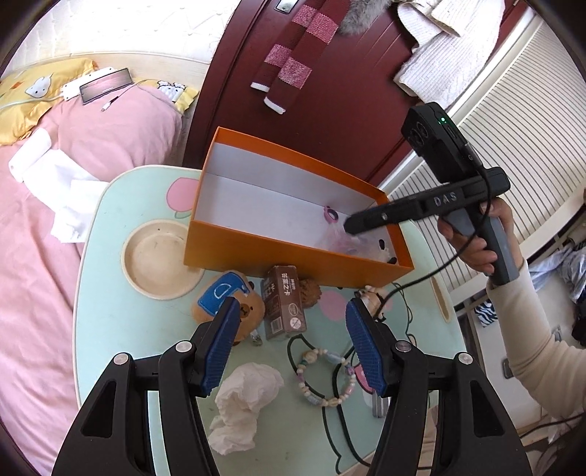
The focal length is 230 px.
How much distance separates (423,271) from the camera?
38.5 centimetres

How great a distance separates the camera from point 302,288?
8.07 inches

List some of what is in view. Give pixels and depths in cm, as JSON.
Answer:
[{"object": "bench", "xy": [110, 315], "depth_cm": 12.8}, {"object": "milk carton", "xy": [284, 304], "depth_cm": 16.8}]

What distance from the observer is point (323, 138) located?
741 mm

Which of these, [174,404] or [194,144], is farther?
[194,144]

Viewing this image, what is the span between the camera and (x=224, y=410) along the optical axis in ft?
0.371

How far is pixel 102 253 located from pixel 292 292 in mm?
174

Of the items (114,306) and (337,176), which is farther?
(337,176)

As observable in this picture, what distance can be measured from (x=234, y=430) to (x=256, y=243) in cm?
13.9

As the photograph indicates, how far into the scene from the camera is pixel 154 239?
0.631 feet

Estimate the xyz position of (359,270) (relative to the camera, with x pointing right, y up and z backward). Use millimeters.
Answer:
(69, -25, -219)

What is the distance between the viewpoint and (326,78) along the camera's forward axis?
1.799 ft

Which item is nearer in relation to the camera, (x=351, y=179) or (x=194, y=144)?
(x=351, y=179)

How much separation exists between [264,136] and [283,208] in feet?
1.812

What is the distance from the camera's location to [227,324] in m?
0.093

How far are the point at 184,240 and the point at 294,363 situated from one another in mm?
157

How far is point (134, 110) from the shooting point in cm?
33.8

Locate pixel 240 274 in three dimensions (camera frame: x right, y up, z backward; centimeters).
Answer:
(-4.1, -2.4, -17.9)
